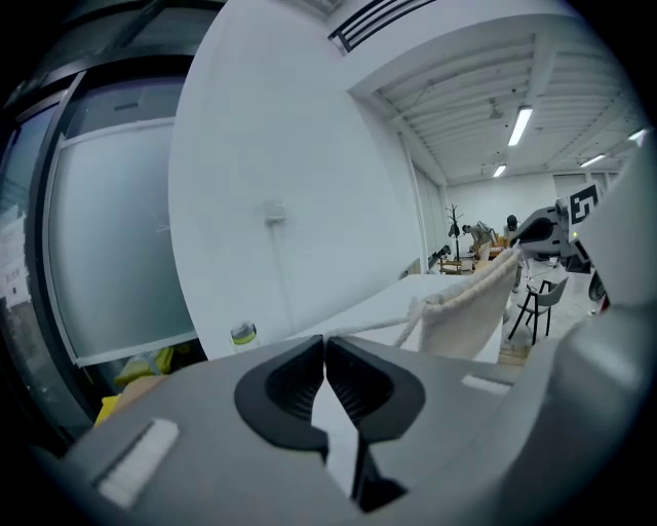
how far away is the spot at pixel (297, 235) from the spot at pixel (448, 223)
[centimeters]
around 509.4 centimetres
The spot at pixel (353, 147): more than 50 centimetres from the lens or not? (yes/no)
yes
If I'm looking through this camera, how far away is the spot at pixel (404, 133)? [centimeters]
around 167.1 centimetres
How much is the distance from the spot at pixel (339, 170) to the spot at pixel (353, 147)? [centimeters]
around 30.6 centimetres
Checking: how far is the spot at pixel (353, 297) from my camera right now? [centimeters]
around 86.1 centimetres
